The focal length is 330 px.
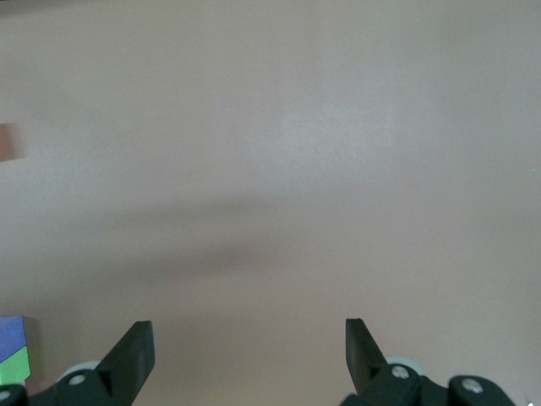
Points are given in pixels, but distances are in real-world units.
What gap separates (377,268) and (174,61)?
51.9 cm

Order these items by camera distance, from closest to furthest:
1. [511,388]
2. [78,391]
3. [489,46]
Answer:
[78,391] < [489,46] < [511,388]

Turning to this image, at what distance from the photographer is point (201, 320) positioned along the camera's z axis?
61.9cm

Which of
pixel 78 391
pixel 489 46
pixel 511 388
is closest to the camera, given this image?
pixel 78 391

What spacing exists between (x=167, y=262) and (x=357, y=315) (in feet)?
1.213

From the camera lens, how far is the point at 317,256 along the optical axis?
1.978 ft

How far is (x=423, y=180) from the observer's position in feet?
1.918

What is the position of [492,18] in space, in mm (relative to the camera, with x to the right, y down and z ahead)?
(375, -317, 553)

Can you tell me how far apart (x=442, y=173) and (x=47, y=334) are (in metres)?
0.801

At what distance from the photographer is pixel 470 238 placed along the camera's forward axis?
0.596m

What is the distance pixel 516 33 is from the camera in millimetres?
555

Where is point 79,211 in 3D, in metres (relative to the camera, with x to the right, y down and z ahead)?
(-0.354, 0.012, 0.597)

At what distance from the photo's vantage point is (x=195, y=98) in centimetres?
57.3

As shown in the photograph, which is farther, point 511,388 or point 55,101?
point 511,388

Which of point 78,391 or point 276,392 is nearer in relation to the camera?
point 78,391

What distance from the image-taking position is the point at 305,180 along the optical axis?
58.7cm

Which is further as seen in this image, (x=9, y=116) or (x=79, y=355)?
(x=79, y=355)

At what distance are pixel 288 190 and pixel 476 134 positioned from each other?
347 mm

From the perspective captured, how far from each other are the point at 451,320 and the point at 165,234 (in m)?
0.561

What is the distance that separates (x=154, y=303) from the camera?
0.616 meters

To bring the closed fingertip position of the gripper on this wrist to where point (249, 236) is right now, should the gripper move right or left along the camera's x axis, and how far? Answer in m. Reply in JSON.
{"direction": "left", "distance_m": 0.031}

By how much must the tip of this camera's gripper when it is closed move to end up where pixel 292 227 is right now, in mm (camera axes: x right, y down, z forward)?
(46, -17, 433)

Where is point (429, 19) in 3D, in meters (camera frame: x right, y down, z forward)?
(0.269, -0.317, 0.554)

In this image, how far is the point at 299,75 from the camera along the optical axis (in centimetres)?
56.7

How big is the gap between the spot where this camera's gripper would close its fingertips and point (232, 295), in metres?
0.467

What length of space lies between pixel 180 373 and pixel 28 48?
2.142ft

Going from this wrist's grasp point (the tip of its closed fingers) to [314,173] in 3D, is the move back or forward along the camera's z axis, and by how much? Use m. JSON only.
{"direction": "forward", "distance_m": 0.422}
